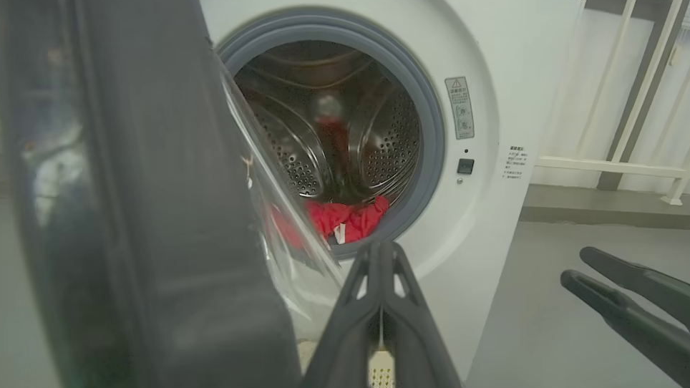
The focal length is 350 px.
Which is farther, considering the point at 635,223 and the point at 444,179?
the point at 635,223

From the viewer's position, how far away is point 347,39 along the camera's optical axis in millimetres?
391

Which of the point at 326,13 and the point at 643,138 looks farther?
the point at 643,138

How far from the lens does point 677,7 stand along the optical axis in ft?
3.517

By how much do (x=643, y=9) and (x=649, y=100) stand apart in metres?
0.353

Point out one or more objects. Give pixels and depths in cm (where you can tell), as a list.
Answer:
- door (137, 230)
- white railing (673, 88): 122.6 cm

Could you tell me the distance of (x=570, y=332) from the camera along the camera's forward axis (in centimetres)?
77.0

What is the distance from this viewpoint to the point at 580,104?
4.221ft

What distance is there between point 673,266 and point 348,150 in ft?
3.681

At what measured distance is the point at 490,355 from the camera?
2.340 ft

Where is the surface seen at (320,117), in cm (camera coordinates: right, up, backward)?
(-5.3, 17.1, -79.6)

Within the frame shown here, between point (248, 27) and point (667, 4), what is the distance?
1.569 meters

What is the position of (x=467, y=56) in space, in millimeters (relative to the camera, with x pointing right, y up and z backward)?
(145, 163, -400)

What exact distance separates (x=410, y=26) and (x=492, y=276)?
37.9 centimetres

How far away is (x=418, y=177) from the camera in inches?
18.70

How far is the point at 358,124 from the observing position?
783mm

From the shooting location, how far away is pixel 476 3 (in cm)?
36.6
